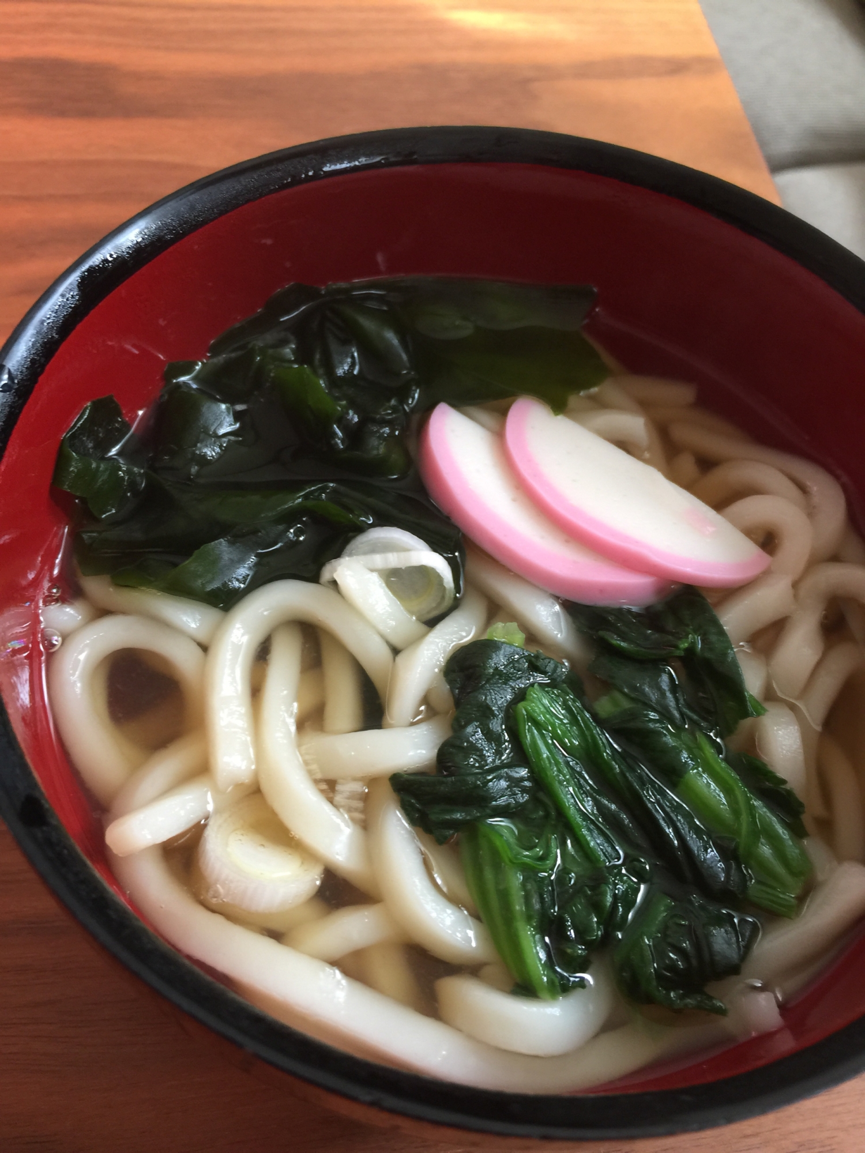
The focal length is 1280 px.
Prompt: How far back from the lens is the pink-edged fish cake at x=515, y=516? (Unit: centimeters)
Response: 22.5 cm from the camera.

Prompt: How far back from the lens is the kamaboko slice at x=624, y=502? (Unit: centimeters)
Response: 22.7 cm from the camera.

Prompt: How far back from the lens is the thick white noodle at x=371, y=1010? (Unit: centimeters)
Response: 18.8 cm from the camera.

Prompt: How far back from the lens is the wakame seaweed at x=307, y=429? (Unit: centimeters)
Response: 23.3 cm from the camera.

